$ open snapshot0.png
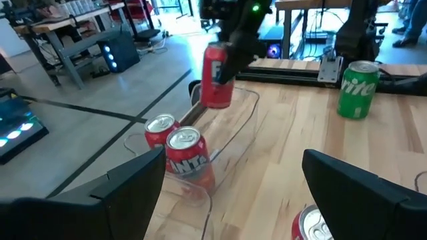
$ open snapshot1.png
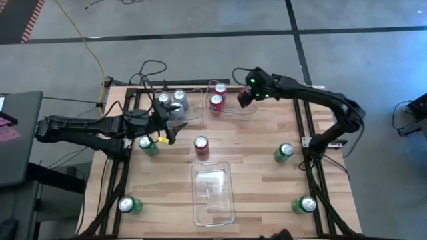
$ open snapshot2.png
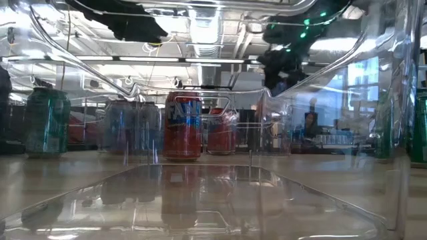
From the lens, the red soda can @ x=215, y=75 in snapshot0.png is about 0.38 m away.
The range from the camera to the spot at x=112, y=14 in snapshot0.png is 3.59 m.
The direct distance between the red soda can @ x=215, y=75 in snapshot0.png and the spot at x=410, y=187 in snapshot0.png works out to 0.38 m.
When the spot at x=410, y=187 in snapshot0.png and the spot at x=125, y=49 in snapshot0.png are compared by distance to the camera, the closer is the spot at x=410, y=187 in snapshot0.png.
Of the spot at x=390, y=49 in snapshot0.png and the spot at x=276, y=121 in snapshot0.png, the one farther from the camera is the spot at x=390, y=49 in snapshot0.png.
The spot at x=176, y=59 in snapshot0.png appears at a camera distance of 3.37 m.
